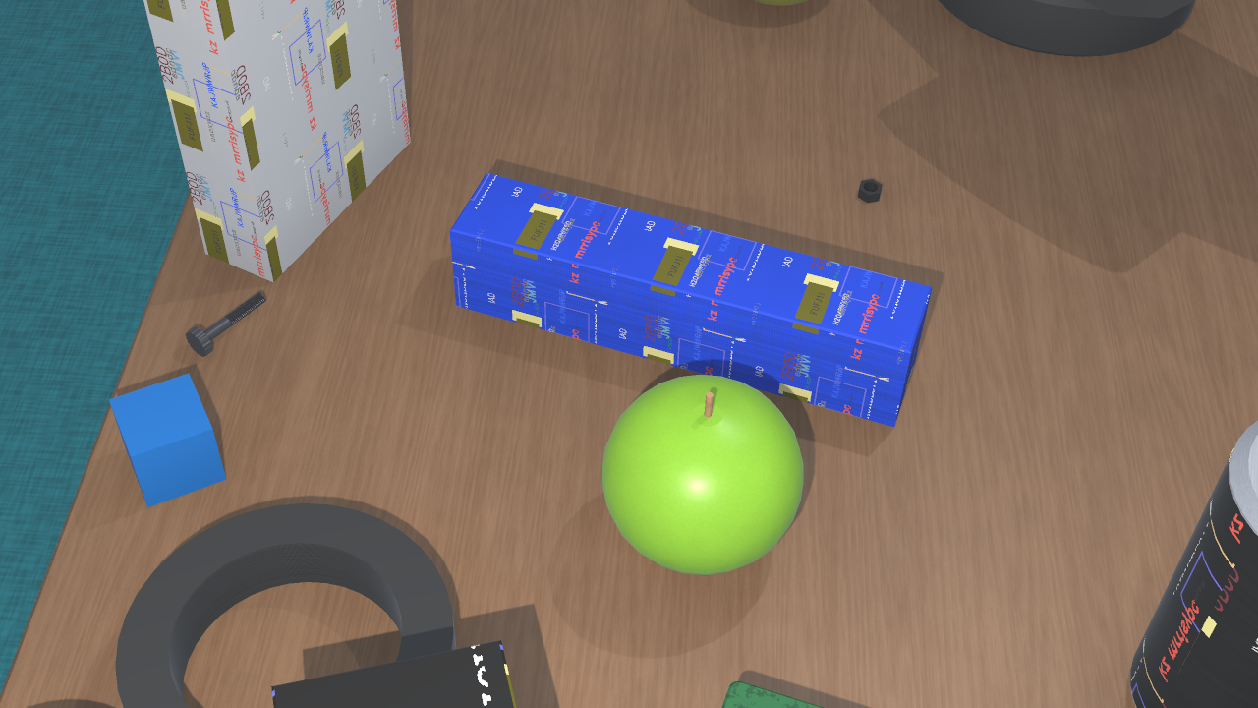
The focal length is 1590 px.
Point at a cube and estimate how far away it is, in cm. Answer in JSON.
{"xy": [168, 440], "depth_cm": 57.3}
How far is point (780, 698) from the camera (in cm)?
50.4
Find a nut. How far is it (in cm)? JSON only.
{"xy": [870, 187], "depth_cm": 71.5}
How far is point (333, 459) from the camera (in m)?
0.607
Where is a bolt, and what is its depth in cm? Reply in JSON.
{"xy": [205, 336], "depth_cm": 63.4}
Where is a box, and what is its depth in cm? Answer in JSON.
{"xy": [689, 297], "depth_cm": 61.0}
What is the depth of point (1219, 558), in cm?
46.7
